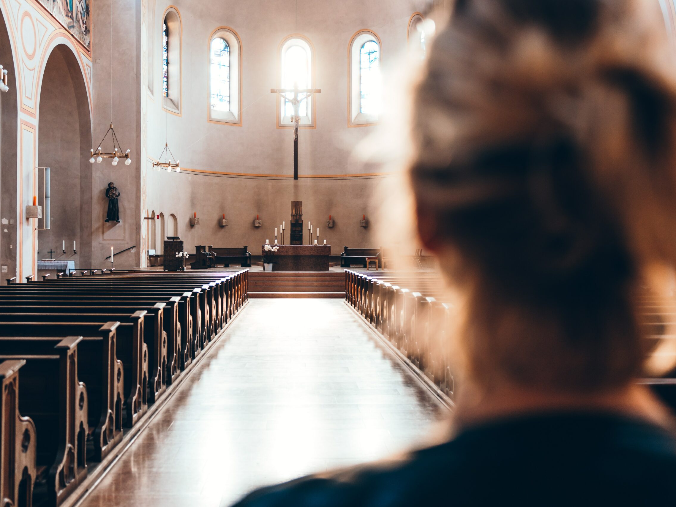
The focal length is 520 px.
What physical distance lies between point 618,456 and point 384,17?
21.5 metres

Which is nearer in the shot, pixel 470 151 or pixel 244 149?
pixel 470 151

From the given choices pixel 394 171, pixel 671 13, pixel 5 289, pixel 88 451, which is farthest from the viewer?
pixel 671 13

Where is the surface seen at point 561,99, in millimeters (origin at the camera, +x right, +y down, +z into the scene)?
(195, -135, 458)

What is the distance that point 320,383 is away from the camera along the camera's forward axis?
5004mm

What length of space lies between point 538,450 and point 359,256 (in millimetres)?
18012

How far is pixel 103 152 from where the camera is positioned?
45.3ft

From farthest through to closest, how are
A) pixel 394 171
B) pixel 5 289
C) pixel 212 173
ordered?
pixel 212 173 → pixel 5 289 → pixel 394 171

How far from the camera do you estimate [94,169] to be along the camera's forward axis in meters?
14.0

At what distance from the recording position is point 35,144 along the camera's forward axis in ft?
34.1

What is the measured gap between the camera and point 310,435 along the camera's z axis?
12.0ft

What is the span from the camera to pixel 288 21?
66.2ft

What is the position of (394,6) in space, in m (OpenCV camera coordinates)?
(2.13, -9.29, 19.73)

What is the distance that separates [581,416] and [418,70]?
36 centimetres

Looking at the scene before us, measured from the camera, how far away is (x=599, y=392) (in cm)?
49

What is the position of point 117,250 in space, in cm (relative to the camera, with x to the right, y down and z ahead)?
(-593, -9, 1409)

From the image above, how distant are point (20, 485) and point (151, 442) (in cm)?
117

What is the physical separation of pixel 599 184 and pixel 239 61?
2106 centimetres

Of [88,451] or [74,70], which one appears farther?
[74,70]

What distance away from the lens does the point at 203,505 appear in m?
2.68

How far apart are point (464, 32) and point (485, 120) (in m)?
0.10

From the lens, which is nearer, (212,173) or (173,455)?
(173,455)

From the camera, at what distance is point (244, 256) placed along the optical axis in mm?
17703
